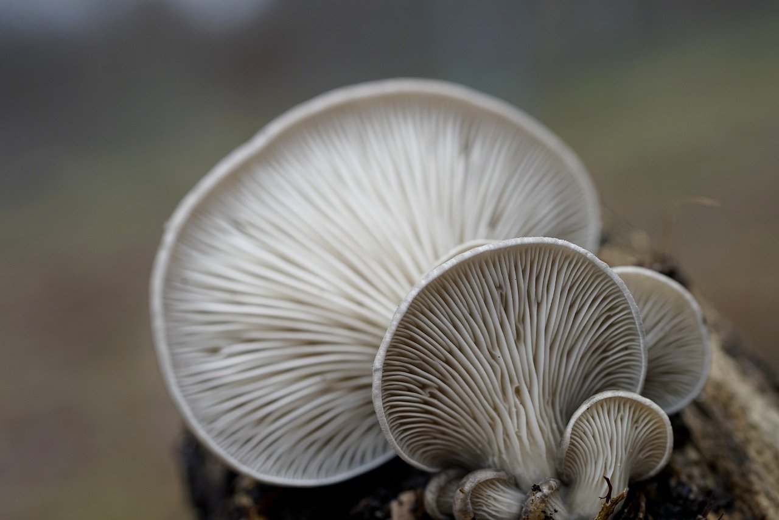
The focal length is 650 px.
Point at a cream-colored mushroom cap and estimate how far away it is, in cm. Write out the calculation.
Pixel: (338, 260)
Edges: (182, 413), (500, 101)
Size in pixels = √((500 − 182)² + (413 − 101)²) = 445 px
Actual size ≈ 7.6 cm
Distance from the camera = focal length × actual size / size in pixels = 650 × 7.6 / 445 = 11.1 cm
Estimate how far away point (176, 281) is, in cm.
11.3
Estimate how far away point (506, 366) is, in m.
0.09
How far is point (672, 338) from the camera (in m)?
0.10
